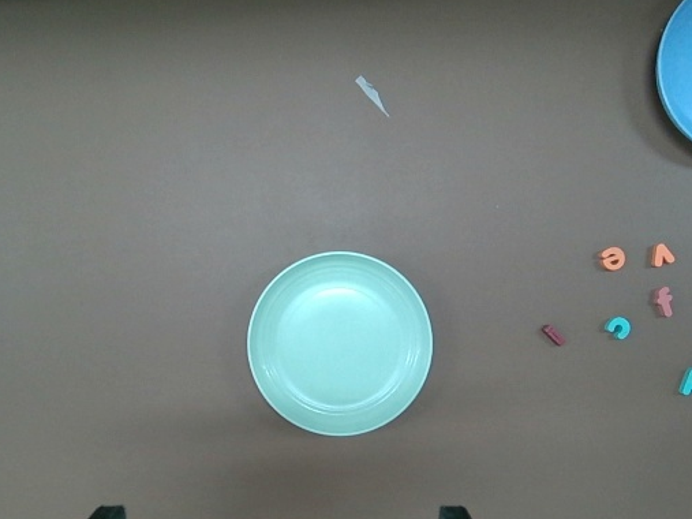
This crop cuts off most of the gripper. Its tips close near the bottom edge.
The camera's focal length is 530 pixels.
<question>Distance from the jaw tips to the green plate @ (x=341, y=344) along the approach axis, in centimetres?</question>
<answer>42.2 cm forward.</answer>
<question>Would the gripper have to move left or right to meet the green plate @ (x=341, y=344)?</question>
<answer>Should be right.</answer>
